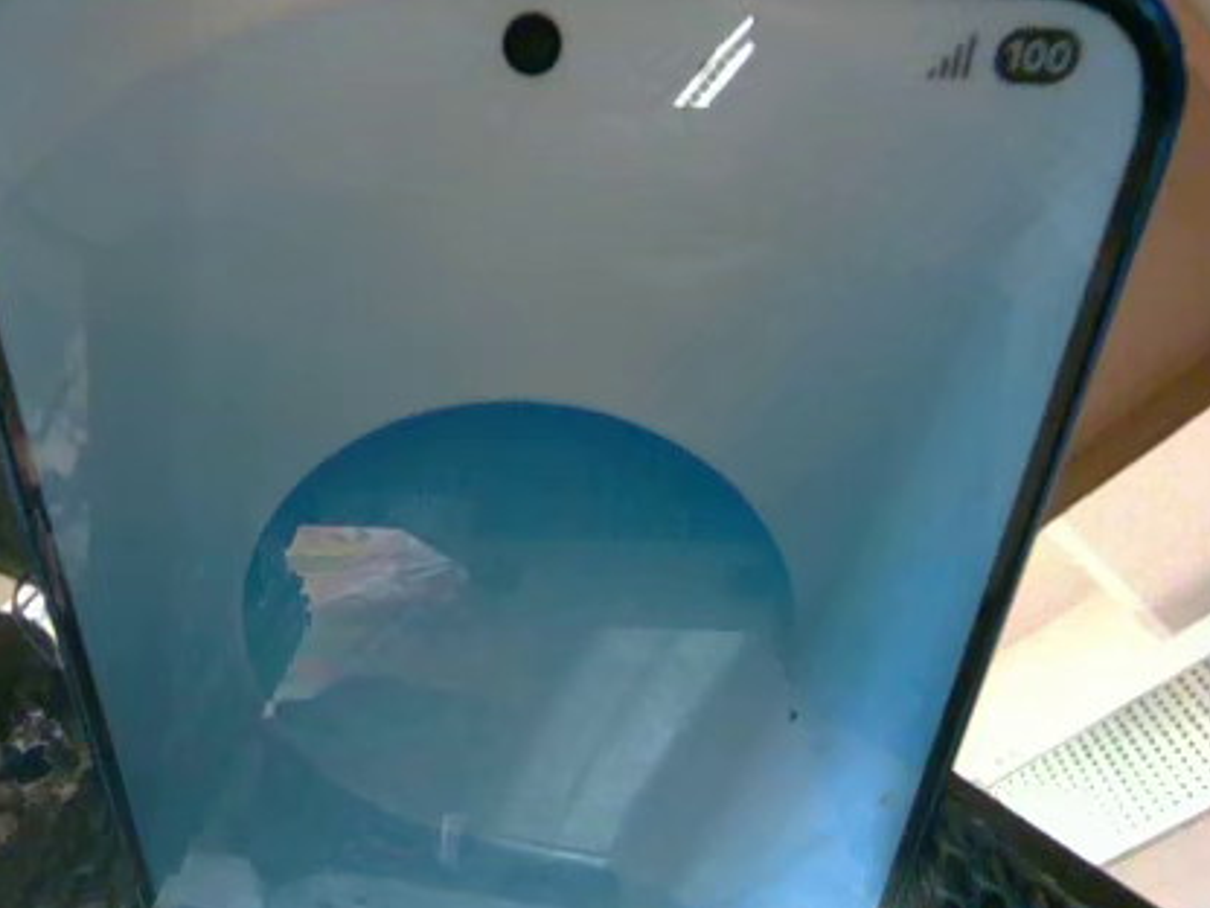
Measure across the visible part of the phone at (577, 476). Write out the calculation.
Actual span ~ 7.5 cm
Endpoints: (13, 473), (1048, 479)
Apparent span = sqrt((1048 - 13)**2 + (479 - 473)**2) = 1035 px
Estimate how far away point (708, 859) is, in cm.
8.7
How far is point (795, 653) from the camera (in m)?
0.076
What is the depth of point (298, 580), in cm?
7.3
